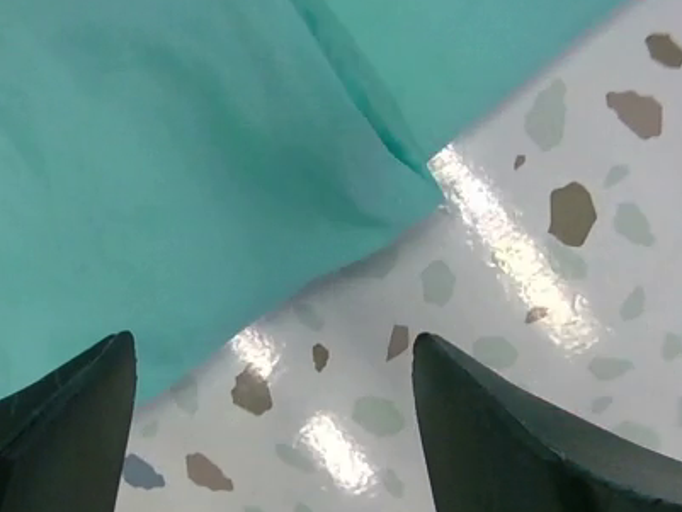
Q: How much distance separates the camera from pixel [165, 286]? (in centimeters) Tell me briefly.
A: Depth: 23.5 cm.
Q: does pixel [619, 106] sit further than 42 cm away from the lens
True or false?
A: false
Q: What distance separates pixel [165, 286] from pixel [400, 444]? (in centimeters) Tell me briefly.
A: Around 10.3 cm.
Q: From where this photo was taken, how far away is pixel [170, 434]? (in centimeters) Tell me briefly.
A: 24.9 cm from the camera.
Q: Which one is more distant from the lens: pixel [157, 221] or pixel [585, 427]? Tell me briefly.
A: That's pixel [157, 221].
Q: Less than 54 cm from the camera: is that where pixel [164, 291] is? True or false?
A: true
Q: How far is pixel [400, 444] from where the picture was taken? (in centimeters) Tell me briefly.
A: About 24.7 cm.
